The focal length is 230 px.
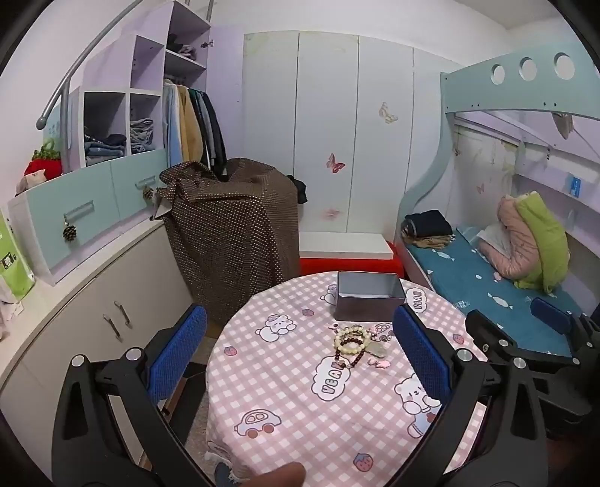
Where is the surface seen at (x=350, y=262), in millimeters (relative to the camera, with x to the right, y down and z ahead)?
(304, 131, 1380)

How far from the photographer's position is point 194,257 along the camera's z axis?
0.972 m

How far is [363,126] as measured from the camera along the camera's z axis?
52.87 inches

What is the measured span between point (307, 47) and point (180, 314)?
176.0 cm

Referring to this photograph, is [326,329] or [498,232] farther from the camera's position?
[498,232]

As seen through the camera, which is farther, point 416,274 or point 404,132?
point 404,132

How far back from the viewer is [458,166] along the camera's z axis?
1370 millimetres

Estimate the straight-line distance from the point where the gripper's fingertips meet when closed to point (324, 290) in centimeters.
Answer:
44.6

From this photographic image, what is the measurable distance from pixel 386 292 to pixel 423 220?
3.505 feet

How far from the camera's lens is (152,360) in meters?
0.063

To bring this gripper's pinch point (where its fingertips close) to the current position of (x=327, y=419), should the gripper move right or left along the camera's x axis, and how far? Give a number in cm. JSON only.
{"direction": "right", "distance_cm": 4.0}

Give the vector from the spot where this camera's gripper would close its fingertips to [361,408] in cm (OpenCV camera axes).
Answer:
(9.5, 22.5, 14.9)

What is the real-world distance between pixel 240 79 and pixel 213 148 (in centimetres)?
51.0

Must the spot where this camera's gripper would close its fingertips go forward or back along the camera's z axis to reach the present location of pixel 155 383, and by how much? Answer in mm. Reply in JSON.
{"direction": "back", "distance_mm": 74}

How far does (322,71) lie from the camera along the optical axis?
47.10 inches

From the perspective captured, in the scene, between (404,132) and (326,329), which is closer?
(326,329)

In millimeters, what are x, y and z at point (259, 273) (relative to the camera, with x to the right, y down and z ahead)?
(-163, 128, 902)

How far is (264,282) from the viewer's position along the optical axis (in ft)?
3.028

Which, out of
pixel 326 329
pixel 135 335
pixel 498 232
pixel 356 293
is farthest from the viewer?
pixel 498 232

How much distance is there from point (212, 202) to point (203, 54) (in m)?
1.173

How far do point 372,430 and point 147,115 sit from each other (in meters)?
1.375

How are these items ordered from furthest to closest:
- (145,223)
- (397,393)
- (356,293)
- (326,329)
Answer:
1. (145,223)
2. (356,293)
3. (326,329)
4. (397,393)

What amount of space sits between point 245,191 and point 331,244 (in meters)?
0.771

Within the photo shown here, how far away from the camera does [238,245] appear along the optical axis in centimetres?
89.1

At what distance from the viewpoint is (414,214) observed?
1.456 m

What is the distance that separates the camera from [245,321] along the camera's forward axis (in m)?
0.461

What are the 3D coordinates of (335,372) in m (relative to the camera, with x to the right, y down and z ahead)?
(0.060, 0.227, 0.346)
